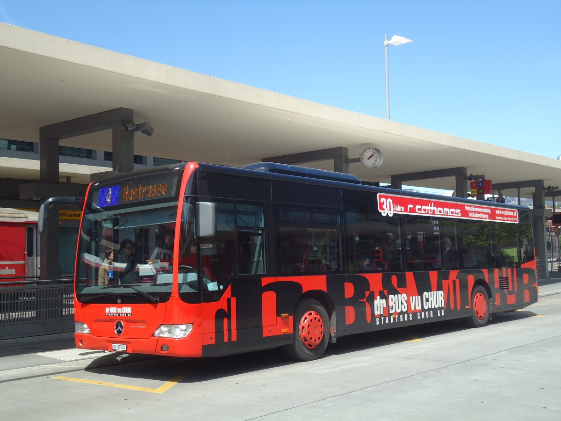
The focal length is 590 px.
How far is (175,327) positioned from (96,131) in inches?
375

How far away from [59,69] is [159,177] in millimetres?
4203

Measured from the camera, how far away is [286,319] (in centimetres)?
938

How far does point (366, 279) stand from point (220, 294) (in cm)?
370

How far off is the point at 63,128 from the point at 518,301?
12892 millimetres

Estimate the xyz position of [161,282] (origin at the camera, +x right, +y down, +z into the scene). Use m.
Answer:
(-1.62, 0.98, 8.09)

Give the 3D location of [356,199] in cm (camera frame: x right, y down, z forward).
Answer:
(143, -21, 1113)

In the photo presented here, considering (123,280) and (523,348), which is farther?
(523,348)

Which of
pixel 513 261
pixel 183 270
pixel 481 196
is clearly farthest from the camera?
pixel 481 196

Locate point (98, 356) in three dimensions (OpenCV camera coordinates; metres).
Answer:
(-3.26, 2.61, 10.60)

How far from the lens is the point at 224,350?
27.3ft

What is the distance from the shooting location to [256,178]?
927cm

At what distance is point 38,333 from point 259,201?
19.5 ft

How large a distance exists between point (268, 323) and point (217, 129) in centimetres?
877

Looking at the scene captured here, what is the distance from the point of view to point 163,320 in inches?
314

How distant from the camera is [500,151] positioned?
72.4 feet

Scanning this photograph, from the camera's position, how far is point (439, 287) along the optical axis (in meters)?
13.0

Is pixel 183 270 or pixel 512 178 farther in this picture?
pixel 512 178

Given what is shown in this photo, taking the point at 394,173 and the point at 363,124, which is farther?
the point at 394,173

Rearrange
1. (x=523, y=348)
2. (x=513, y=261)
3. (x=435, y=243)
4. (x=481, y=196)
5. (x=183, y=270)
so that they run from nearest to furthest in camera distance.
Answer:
(x=183, y=270) → (x=523, y=348) → (x=435, y=243) → (x=513, y=261) → (x=481, y=196)

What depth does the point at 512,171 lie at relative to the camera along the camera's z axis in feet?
88.0

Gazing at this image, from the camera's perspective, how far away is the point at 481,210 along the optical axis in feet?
48.4

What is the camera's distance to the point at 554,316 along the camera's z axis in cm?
1569
